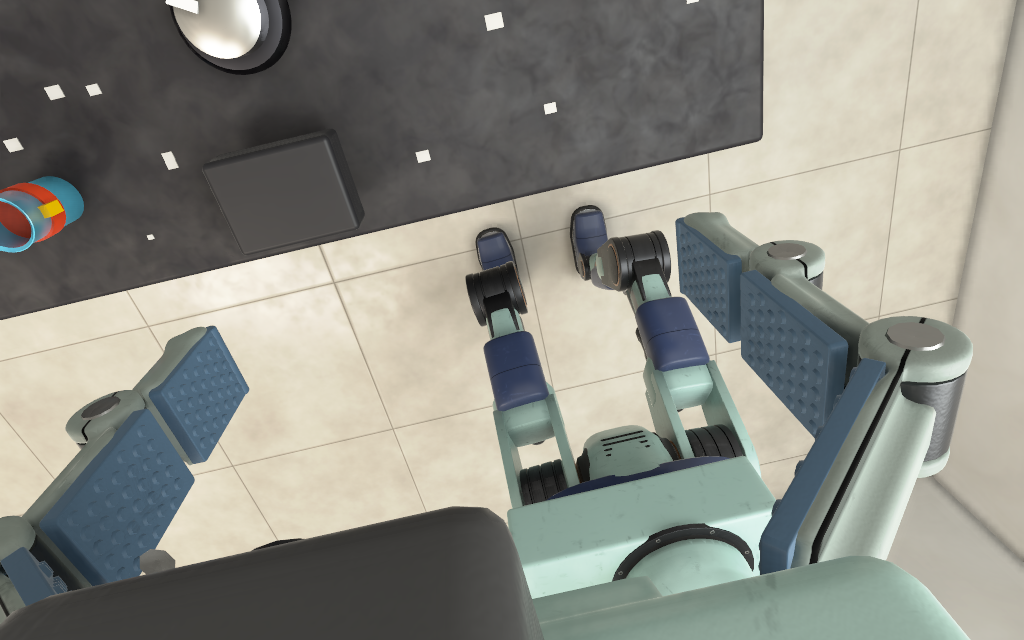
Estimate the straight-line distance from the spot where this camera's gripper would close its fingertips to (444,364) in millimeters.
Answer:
1459

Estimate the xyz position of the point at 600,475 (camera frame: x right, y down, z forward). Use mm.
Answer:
(117, 205, 742)

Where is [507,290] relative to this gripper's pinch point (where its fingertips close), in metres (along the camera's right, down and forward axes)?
(0.010, -0.047, 0.808)

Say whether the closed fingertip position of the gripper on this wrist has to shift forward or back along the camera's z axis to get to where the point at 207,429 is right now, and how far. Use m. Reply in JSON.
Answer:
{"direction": "back", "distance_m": 0.020}

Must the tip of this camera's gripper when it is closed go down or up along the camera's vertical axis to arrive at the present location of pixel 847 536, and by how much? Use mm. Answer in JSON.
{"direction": "down", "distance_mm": 33}

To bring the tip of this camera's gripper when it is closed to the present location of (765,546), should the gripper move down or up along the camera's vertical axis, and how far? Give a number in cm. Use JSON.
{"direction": "down", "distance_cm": 3.3}

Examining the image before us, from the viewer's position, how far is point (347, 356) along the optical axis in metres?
1.570

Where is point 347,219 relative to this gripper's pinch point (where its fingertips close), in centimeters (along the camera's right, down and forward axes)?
(-15.4, -10.1, 41.6)

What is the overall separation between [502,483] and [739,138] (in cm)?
143.6

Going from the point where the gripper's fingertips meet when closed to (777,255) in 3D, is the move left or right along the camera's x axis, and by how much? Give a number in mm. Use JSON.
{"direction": "right", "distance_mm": 79}

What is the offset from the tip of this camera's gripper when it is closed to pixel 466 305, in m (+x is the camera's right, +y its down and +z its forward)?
(-0.106, -0.035, 1.361)

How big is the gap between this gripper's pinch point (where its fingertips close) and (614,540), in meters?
0.457

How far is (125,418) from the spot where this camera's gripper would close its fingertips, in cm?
8.7

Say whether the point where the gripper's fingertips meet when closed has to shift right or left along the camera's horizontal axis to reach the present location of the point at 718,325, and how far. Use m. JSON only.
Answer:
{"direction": "right", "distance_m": 0.073}

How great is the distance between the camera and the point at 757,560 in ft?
1.894

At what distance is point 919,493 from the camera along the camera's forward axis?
1.933 meters

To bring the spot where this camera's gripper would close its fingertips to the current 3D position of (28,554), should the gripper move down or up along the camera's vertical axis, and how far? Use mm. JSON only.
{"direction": "down", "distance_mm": 44}

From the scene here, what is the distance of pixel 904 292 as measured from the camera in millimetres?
1654

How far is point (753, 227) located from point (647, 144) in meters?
0.983

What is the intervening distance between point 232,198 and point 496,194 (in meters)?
0.283
